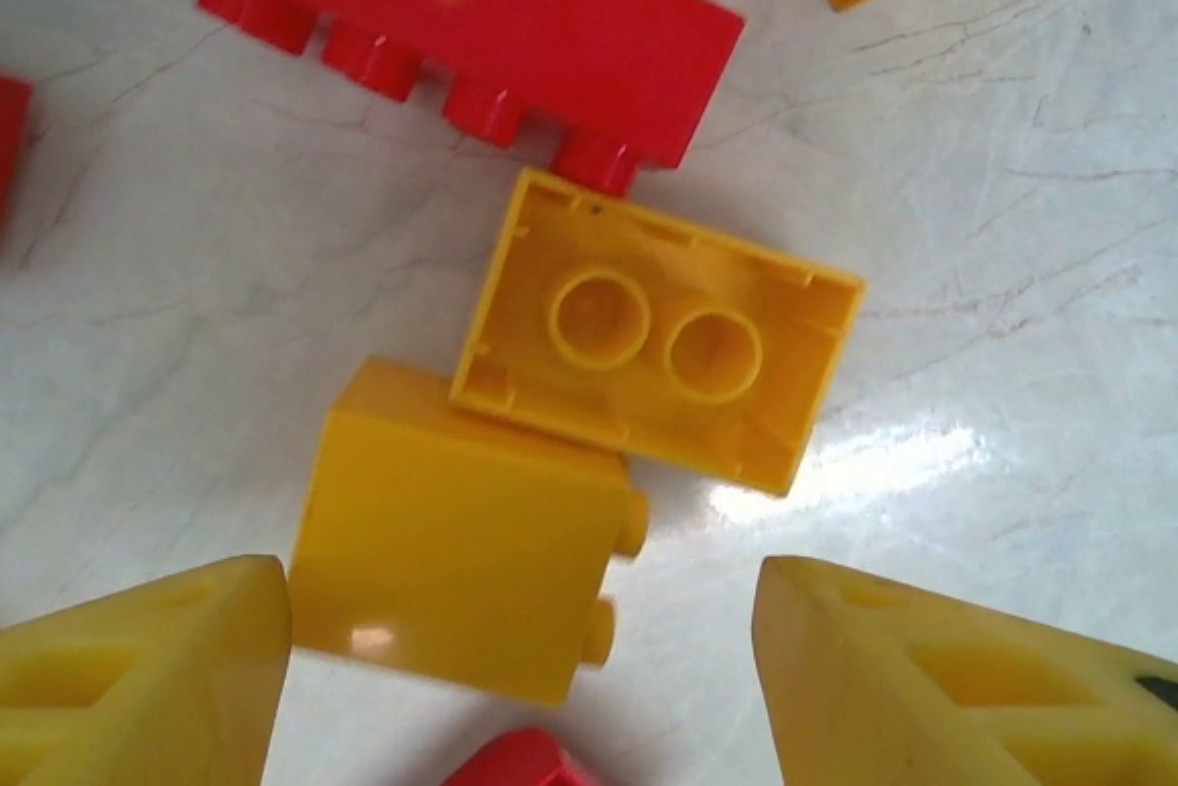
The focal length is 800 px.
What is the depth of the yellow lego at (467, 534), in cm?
9.8
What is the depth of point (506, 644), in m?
0.099
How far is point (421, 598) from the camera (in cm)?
9.7
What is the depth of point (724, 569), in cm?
13.3
